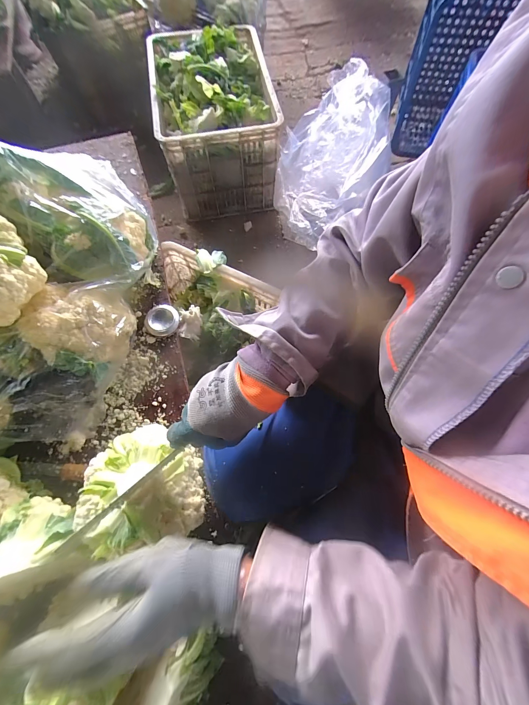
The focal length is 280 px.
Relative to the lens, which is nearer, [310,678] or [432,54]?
[310,678]

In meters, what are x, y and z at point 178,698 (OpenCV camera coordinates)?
(-0.096, 0.386, 0.311)

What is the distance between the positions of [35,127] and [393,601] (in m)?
1.82

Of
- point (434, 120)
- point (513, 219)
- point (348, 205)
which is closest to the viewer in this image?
point (513, 219)

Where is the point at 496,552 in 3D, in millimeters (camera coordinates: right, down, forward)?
(128, 110, 154)

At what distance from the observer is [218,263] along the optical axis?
0.62 m

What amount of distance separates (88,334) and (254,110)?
893 millimetres

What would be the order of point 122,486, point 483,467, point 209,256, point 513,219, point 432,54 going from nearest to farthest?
point 513,219 < point 483,467 < point 122,486 < point 209,256 < point 432,54

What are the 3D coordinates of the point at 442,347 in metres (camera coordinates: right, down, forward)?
(0.119, -0.004, 0.188)

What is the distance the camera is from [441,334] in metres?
0.19

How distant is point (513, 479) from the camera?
0.16 metres

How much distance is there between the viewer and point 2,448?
17.04 inches

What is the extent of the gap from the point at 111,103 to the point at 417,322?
161.6cm

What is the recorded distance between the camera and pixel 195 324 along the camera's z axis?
2.012 feet

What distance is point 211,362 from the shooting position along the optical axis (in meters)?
0.67

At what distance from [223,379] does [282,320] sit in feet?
0.30

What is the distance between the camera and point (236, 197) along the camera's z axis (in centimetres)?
99.9

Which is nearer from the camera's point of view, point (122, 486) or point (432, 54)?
point (122, 486)

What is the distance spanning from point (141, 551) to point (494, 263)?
333 millimetres

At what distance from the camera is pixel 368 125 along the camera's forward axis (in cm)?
77.8

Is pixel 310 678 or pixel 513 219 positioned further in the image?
pixel 310 678

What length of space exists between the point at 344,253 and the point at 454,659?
0.34 metres

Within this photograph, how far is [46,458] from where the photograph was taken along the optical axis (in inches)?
18.65
